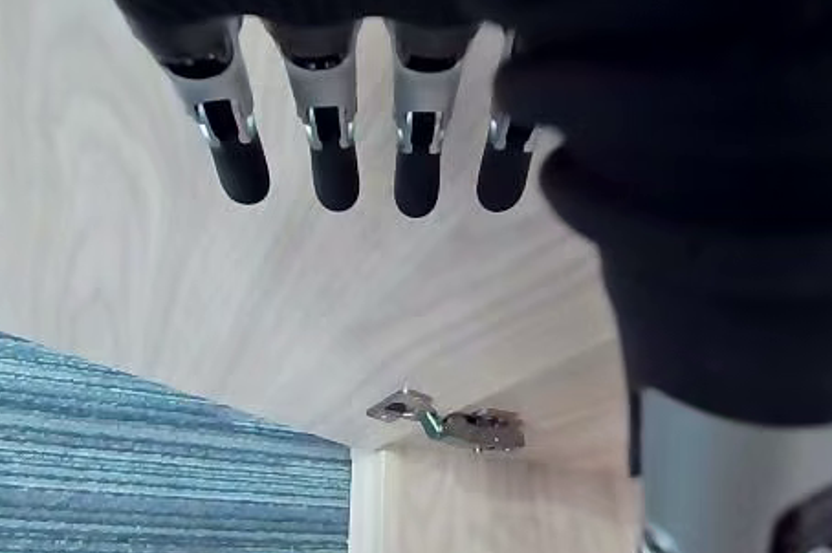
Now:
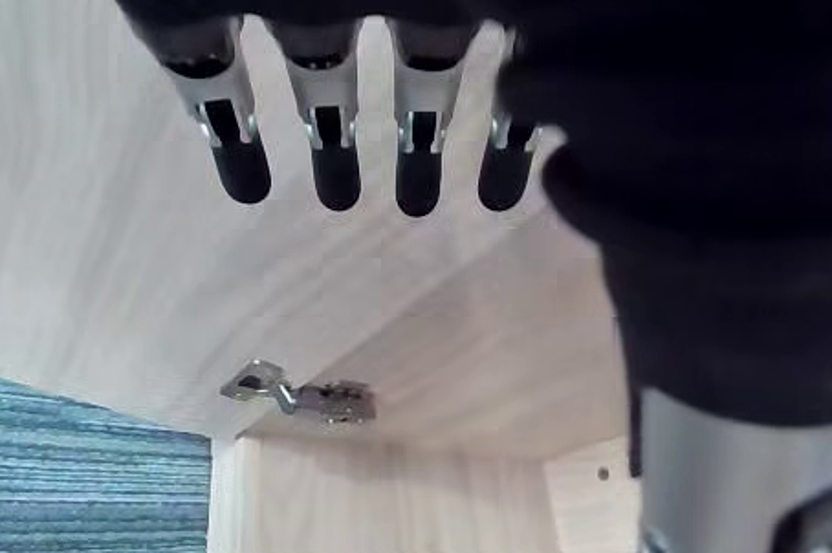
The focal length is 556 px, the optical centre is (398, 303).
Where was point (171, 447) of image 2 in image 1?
[314, 450]
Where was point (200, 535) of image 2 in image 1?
[341, 539]
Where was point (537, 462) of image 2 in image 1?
hidden
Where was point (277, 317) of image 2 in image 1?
[433, 353]
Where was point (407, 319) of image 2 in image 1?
[577, 362]
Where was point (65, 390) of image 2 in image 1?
[222, 400]
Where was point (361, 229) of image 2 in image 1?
[541, 278]
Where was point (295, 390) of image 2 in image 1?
[442, 417]
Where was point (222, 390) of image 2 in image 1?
[368, 412]
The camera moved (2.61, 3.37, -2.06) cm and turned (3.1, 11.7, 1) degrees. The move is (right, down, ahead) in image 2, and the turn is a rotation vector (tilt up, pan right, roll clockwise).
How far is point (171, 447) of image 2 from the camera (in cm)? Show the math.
Match in image 1: (314, 450)
Lens distortion: small
Corrected for the turn = (314, 450) rotated by (-3.1, -11.7, -1) degrees = (193, 494)
Parallax in y = 494 − 447 = 47 px
Pixels from centre = 494 − 303 = 191 px
Depth = (focal length × move down − pixels from centre × move ahead) / parallax = (556 × 3.37 − 191 × (-2.06)) / 47 = (1873.72 − (-393.46)) / 47 = 2267.18 / 47 = 48.2 cm
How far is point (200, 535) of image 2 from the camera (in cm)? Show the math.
Match in image 1: (341, 539)
Lens distortion: small
Corrected for the turn = (341, 539) rotated by (-3.1, -11.7, -1) degrees = (224, 589)
Parallax in y = 589 − 535 = 54 px
Pixels from centre = 589 − 303 = 286 px
Depth = (focal length × move down − pixels from centre × move ahead) / parallax = (556 × 3.37 − 286 × (-2.06)) / 54 = (1873.72 − (-589.16)) / 54 = 2462.88 / 54 = 45.6 cm
